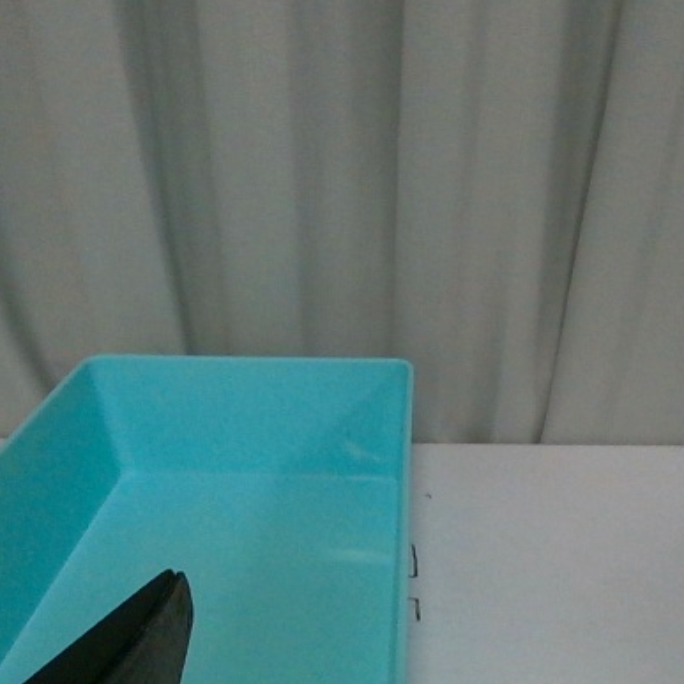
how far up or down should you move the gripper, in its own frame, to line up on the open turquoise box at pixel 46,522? down: 21.2 cm
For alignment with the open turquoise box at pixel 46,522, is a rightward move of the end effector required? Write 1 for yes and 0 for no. 0
